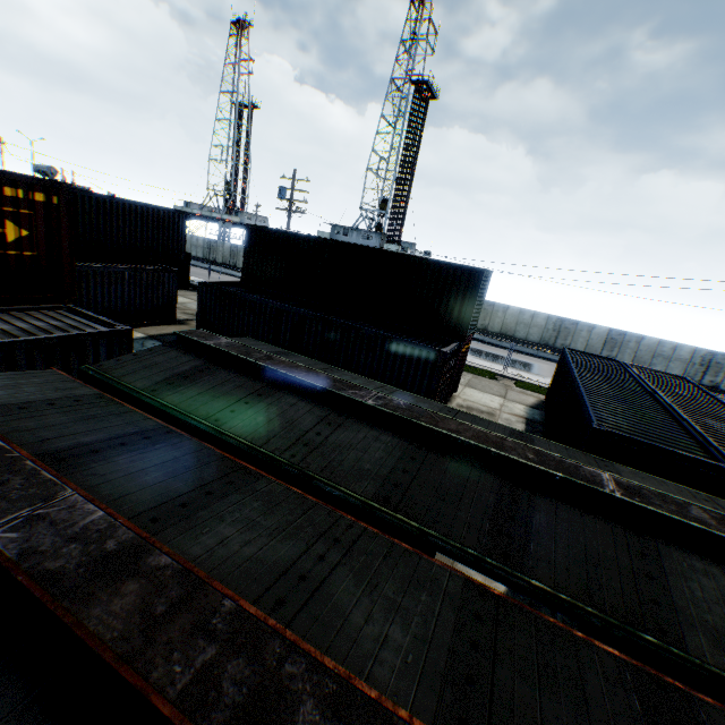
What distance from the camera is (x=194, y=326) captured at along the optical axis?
66.9 feet

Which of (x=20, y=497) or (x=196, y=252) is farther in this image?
(x=196, y=252)

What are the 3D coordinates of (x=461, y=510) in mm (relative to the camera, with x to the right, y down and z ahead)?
(976, 1455, 3568)

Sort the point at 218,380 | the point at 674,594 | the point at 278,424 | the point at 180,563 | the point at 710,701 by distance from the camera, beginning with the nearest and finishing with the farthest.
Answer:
the point at 180,563 → the point at 710,701 → the point at 674,594 → the point at 278,424 → the point at 218,380

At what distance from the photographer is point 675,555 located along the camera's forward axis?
133 inches

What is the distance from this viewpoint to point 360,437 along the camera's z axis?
4434mm

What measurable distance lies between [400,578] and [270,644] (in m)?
1.16

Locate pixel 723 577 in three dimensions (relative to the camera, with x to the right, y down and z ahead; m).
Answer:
(3.21, 1.91, 3.22)

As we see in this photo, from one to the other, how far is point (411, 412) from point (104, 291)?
17400 millimetres

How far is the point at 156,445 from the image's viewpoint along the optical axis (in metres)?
3.64

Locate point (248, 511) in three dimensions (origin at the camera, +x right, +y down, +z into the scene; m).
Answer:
(-0.94, 1.23, 3.00)

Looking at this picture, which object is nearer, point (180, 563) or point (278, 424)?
point (180, 563)

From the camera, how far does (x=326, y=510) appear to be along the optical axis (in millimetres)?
3291

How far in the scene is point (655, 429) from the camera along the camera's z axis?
9.17 m

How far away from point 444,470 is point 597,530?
1533 millimetres

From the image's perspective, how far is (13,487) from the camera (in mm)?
2438

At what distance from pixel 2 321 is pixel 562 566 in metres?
11.1

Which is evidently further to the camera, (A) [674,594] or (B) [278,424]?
(B) [278,424]

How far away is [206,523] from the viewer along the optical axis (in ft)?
8.96

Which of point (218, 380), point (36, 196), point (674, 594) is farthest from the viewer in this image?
point (36, 196)

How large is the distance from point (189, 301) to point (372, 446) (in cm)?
2570

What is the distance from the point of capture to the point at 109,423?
3850 mm

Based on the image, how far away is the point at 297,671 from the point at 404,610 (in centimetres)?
92
